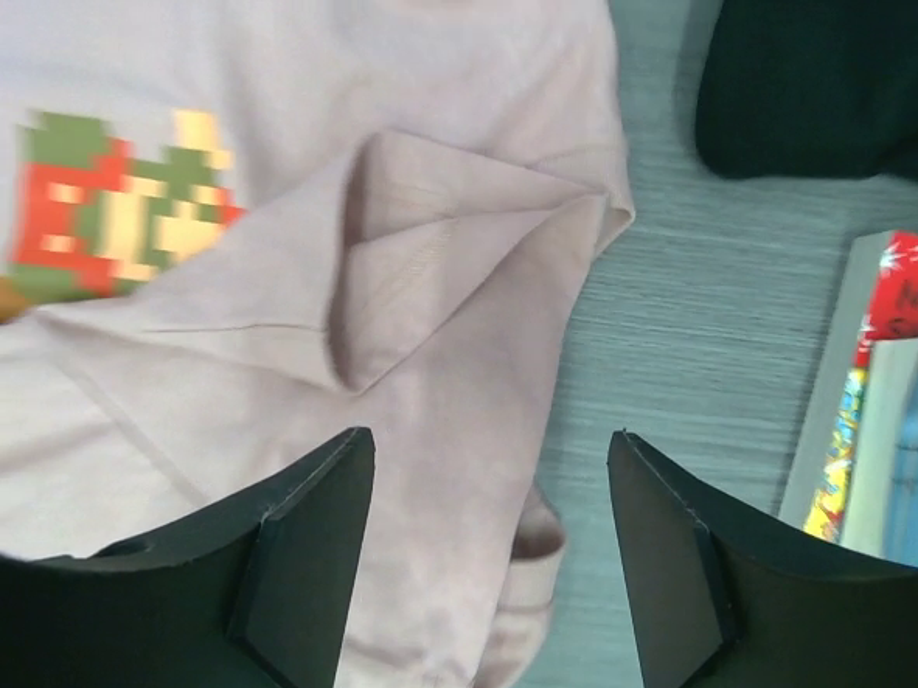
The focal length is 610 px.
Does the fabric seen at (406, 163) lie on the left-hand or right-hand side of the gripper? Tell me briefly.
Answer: The lateral correction needed for the fabric seen at (406, 163) is to the left.
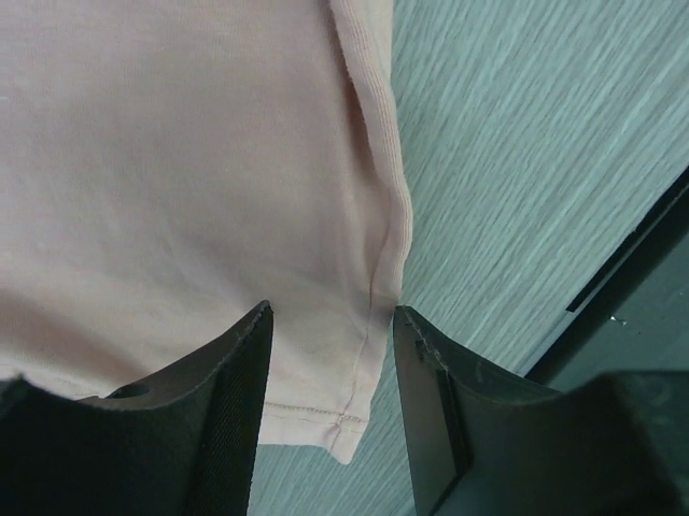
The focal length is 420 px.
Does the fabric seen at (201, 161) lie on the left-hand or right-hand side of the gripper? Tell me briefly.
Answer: The lateral correction needed for the fabric seen at (201, 161) is to the left.
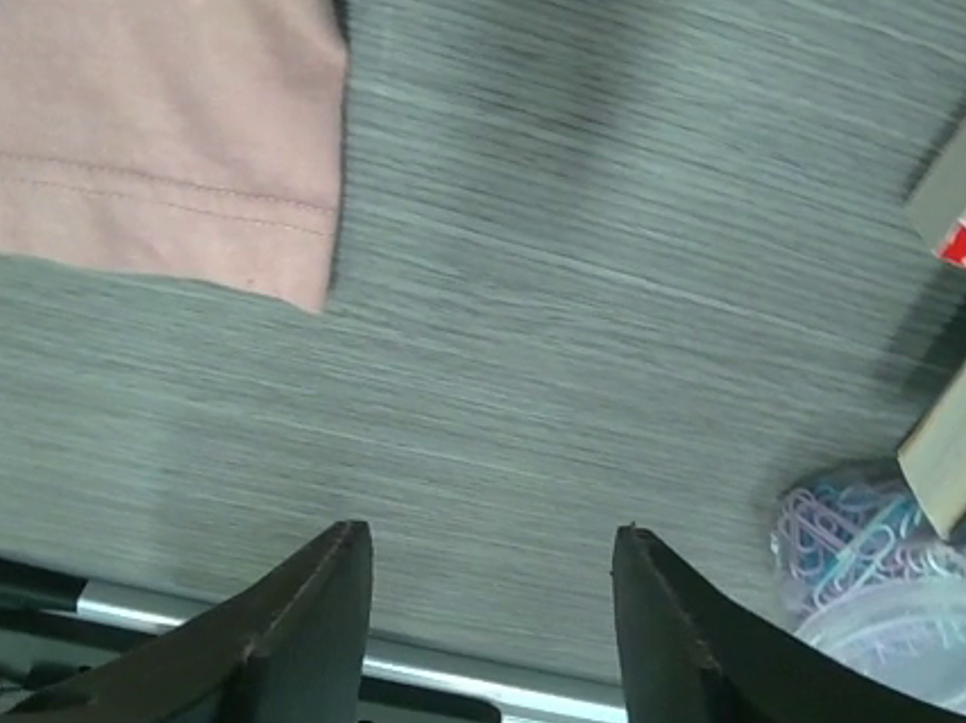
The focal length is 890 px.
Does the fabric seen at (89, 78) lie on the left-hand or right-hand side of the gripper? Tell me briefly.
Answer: The lateral correction needed for the fabric seen at (89, 78) is to the left.
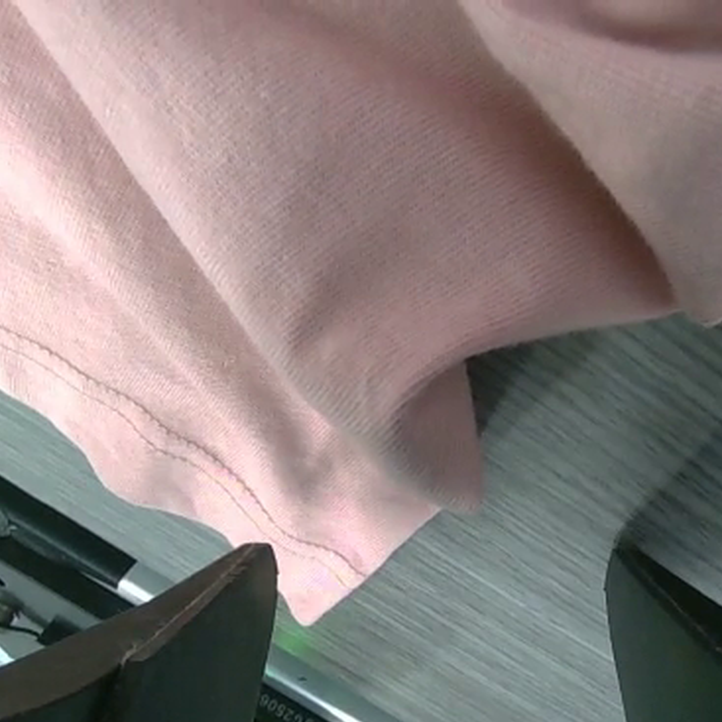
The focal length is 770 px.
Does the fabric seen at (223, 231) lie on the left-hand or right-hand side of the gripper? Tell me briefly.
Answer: The lateral correction needed for the fabric seen at (223, 231) is to the left.
